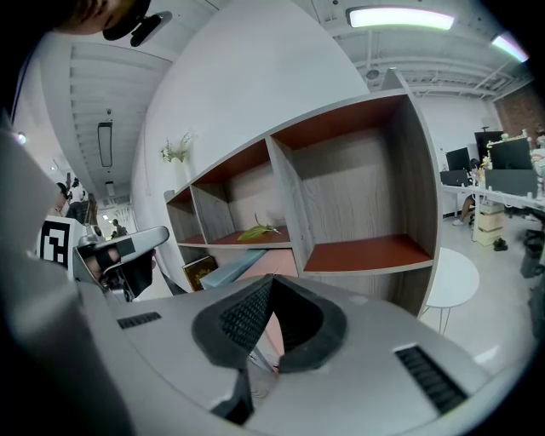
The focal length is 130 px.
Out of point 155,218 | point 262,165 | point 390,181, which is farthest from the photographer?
point 155,218

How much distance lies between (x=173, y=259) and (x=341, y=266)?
62.45 inches

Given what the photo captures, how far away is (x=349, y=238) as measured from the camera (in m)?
0.311

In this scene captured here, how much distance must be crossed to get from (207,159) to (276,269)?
557 mm

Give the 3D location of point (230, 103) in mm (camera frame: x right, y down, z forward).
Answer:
(-177, -436, 398)

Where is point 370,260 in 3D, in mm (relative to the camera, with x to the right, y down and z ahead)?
(183, 88, 206)

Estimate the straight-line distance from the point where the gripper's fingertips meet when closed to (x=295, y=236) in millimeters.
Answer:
141

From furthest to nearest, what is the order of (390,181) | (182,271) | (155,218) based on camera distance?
(155,218)
(182,271)
(390,181)

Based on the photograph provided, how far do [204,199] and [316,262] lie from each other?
1.297ft

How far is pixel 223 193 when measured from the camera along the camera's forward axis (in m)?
0.484

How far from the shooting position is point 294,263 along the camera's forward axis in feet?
0.829

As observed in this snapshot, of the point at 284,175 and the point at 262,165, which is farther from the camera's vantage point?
the point at 262,165

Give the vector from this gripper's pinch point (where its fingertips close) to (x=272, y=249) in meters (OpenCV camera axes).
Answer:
(0.000, 0.030, 0.185)

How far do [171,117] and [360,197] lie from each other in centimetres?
122.4

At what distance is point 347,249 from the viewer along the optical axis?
0.276 m

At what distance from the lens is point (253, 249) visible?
0.309m

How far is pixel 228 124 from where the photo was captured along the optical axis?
1.386 ft

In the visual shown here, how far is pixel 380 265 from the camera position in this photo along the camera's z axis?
18.1cm

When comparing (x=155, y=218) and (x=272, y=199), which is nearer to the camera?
(x=272, y=199)

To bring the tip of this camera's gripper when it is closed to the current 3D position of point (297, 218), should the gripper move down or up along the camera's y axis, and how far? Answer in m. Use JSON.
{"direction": "up", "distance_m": 0.044}

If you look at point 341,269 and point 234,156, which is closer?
point 341,269

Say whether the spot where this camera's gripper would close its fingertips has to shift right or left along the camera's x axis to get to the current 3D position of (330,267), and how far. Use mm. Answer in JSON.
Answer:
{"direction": "right", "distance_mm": 115}

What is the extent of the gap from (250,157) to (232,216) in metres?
0.267

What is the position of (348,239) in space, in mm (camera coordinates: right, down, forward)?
(196, 68, 312)

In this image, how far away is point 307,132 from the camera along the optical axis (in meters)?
0.231

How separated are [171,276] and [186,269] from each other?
5.113ft

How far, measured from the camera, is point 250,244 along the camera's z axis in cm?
29.5
